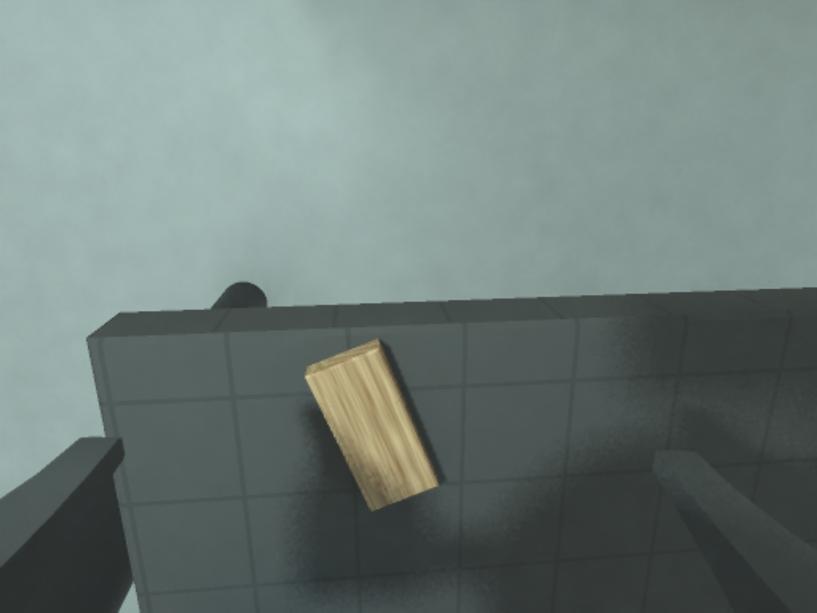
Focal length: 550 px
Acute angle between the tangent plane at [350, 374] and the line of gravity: 90 degrees
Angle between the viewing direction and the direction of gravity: 18 degrees
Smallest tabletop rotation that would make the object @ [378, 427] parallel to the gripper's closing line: 67 degrees
